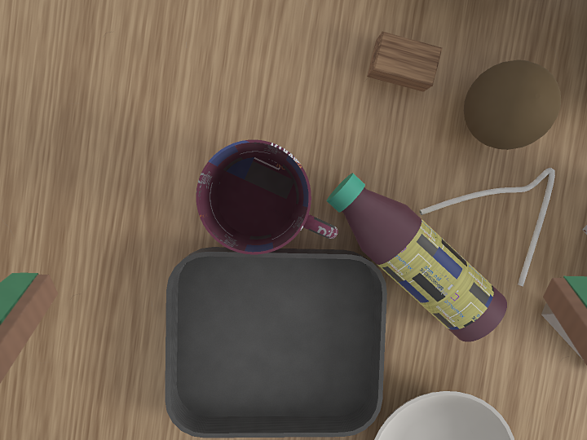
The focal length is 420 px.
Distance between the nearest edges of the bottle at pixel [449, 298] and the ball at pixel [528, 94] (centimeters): 8 cm
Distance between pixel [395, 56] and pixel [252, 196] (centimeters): 16 cm
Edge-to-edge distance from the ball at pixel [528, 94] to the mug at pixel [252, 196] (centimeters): 13 cm
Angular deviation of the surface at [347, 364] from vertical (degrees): 90°
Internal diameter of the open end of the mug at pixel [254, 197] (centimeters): 7 cm
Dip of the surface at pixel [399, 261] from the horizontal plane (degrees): 31°
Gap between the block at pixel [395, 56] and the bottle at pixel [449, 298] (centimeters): 8 cm
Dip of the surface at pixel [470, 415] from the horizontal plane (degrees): 39°
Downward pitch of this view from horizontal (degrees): 85°
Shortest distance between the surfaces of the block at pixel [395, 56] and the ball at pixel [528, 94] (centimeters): 3 cm
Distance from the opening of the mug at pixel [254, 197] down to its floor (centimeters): 8 cm
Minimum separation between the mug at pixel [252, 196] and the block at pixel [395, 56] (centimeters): 10 cm
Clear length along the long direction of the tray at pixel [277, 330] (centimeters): 16 cm
